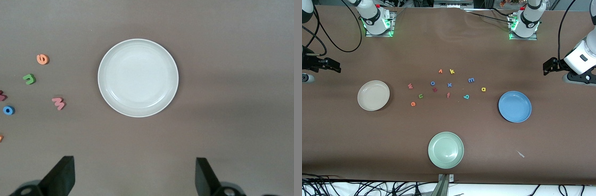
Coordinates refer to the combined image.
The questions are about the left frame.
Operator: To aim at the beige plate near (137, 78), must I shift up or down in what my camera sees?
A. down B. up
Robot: B
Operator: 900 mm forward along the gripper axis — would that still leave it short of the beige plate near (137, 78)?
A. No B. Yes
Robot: A
